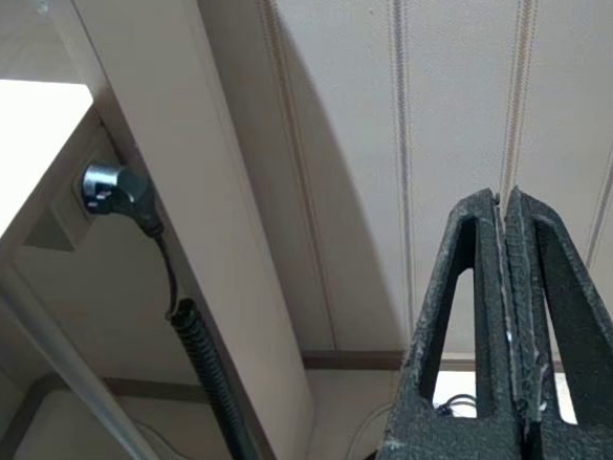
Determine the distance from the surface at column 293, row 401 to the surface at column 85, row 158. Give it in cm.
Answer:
62.2
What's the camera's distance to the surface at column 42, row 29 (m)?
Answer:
0.560
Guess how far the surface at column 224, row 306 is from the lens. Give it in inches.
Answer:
27.4
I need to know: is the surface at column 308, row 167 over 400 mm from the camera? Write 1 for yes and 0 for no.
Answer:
1
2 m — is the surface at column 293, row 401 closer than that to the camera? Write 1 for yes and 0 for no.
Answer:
1
